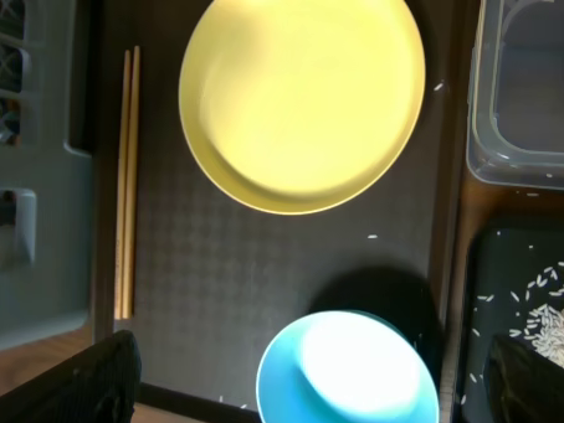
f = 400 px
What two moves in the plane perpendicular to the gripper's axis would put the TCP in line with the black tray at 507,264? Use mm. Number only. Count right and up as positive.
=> [133, -66]
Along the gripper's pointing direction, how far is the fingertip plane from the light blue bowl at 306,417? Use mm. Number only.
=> 132
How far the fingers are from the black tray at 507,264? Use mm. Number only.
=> 218
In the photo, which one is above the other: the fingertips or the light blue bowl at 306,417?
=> the fingertips
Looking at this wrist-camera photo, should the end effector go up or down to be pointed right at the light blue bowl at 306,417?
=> down
